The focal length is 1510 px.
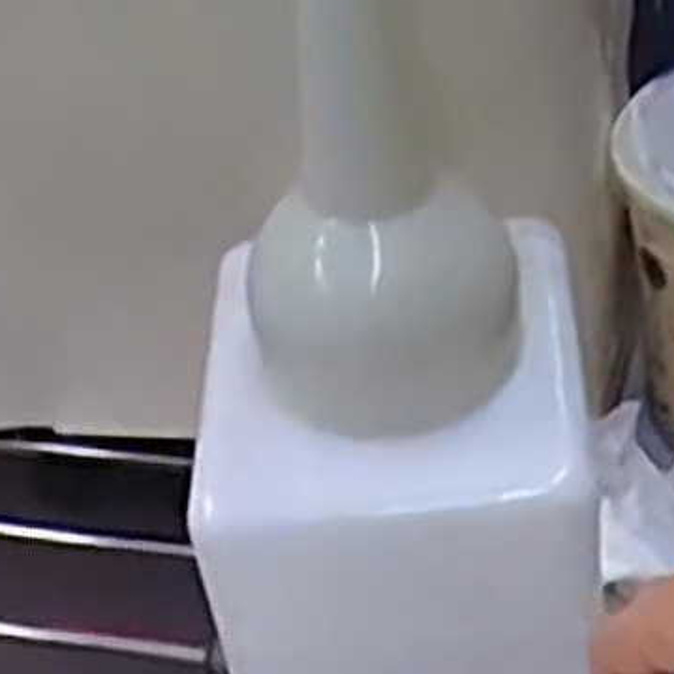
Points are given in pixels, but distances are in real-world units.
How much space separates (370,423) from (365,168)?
81 mm

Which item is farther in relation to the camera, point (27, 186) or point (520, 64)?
point (27, 186)

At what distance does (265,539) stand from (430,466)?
0.190 ft

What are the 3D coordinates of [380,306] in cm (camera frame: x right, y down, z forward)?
(1.4, -0.9, 47.6)

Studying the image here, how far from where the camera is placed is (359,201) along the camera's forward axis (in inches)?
18.46

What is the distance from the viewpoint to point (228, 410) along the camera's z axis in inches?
19.46

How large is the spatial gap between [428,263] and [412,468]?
6.5 cm

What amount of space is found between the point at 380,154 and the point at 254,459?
10.5 centimetres

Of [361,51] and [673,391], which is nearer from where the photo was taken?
[361,51]

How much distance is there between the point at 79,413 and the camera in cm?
66.9

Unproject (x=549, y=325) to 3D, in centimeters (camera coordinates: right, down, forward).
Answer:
(7.4, -0.4, 52.7)

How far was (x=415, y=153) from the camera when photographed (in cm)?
47.8

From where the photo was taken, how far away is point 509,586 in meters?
0.490

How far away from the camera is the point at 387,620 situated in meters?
0.498

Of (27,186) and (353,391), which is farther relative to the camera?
(27,186)

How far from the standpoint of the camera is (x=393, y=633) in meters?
0.501

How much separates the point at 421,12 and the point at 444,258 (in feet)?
0.254

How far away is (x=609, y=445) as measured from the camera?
63.9 cm

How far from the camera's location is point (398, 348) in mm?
477

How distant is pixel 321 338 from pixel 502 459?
0.227 ft

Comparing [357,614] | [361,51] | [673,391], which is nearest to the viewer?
[361,51]

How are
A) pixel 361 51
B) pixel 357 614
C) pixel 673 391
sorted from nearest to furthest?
pixel 361 51 < pixel 357 614 < pixel 673 391

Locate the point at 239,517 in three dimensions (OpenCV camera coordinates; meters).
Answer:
(-0.031, 0.057, 0.479)
